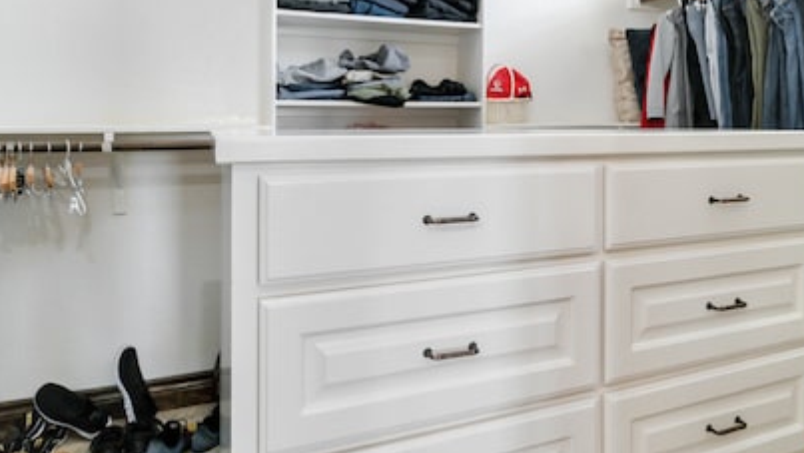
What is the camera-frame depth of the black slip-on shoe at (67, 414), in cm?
186.0
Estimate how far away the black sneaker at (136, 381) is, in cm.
189.5
